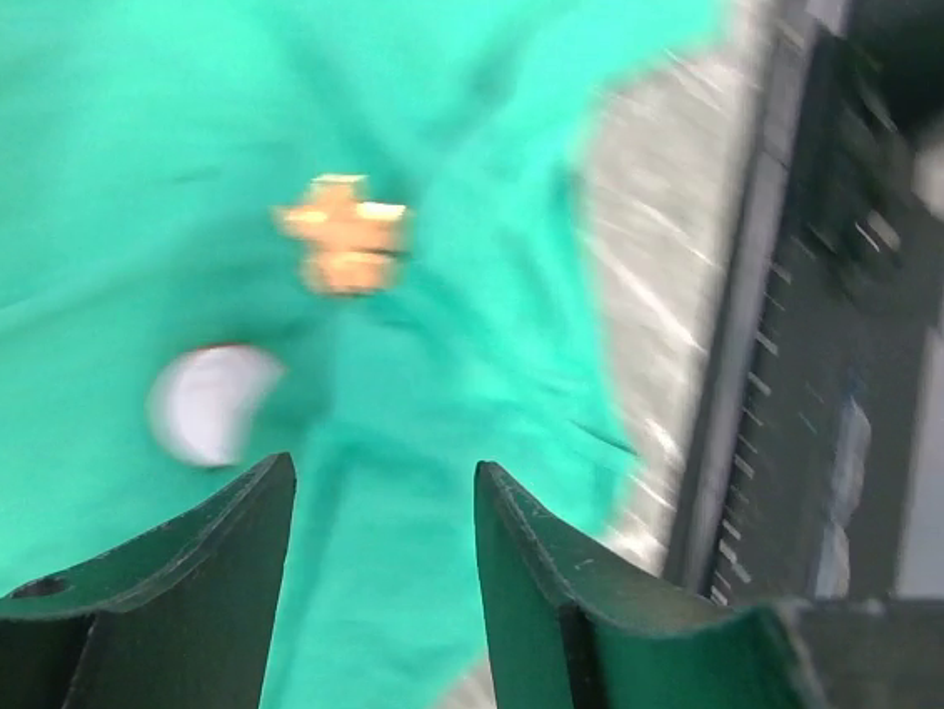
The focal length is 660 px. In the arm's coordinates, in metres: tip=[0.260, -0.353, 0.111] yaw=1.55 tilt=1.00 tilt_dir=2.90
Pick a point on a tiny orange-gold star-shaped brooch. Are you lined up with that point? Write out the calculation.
Tiny orange-gold star-shaped brooch: at (352, 234)
Where the gripper would land if lowered vertically: (310, 463)
Gap right in the image ~ 0.013 m
Gap up in the image ~ 0.085 m
Image right, in the arm's axes = (cos(yaw), sin(yaw)) = (cos(1.55), sin(1.55)) = (0.021, 1.000)
Image up, in the arm's axes = (-sin(yaw), cos(yaw)) = (-1.000, 0.021)
Move = gap right * image right + gap up * image up = 0.013 * (0.021, 1.000) + 0.085 * (-1.000, 0.021) = (-0.085, 0.015) m
Goal = tip + move = (0.260, -0.353) + (-0.085, 0.015) = (0.175, -0.338) m
Distance to move = sqrt((-0.085)**2 + 0.015**2) = 0.086 m
Lined up (within 0.02 m)? 0.086 >= 0.02, so no
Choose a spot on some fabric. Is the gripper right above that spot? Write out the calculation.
Fabric: at (89, 154)
Where the gripper would land if lowered vertically: (310, 463)
Gap right in the image ~ -0.078 m
Gap up in the image ~ 0.102 m
Image right, in the arm's axes = (cos(yaw), sin(yaw)) = (cos(1.55), sin(1.55)) = (0.021, 1.000)
Image up, in the arm's axes = (-sin(yaw), cos(yaw)) = (-1.000, 0.021)
Move = gap right * image right + gap up * image up = -0.078 * (0.021, 1.000) + 0.102 * (-1.000, 0.021) = (-0.104, -0.076) m
Goal = tip + move = (0.260, -0.353) + (-0.104, -0.076) = (0.156, -0.429) m
Distance to move = sqrt((-0.104)**2 + (-0.076)**2) = 0.129 m
Lined up (within 0.02 m)? 0.129 >= 0.02, so no
